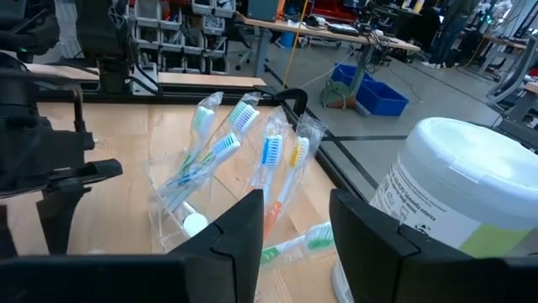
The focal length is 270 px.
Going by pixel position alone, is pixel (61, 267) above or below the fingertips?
below
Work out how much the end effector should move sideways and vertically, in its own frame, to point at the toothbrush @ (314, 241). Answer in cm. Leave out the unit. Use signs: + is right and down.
(1.9, 6.3)
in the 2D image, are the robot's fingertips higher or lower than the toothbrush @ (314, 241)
higher
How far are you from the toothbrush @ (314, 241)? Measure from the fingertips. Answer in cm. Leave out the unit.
8.4
